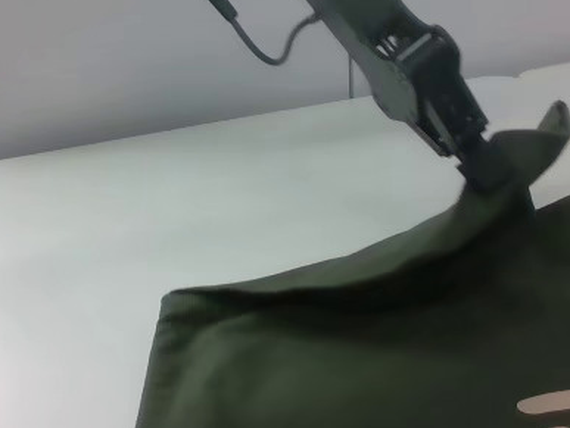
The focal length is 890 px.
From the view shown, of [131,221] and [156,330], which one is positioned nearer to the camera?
[156,330]

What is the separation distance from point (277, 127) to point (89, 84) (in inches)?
7.21

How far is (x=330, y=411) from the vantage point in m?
0.416

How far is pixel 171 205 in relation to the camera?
0.684 m

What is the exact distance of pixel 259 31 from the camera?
2.823 feet

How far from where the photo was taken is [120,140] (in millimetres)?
845

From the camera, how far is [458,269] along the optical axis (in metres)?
0.528

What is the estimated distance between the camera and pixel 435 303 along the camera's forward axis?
49.6 cm

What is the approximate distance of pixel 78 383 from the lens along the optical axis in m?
0.473

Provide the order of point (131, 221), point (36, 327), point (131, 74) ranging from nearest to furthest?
1. point (36, 327)
2. point (131, 221)
3. point (131, 74)

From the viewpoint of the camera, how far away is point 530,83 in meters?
0.894

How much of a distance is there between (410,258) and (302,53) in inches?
15.86

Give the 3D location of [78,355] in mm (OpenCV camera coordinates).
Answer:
(-117, 80, 498)

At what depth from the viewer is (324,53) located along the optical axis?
0.889 metres

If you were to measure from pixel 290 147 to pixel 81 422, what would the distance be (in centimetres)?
38.9

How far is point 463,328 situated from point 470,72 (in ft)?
1.720

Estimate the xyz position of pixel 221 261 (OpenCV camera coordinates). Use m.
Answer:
(-0.042, 0.031, 0.589)

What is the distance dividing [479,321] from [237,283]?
13.6 cm

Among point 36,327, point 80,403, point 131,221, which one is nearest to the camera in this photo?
point 80,403

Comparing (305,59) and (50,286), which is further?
(305,59)

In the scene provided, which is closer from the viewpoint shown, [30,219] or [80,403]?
[80,403]

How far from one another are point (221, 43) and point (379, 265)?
395mm

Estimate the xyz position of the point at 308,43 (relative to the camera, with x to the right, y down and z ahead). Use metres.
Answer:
(0.023, -0.167, 0.880)
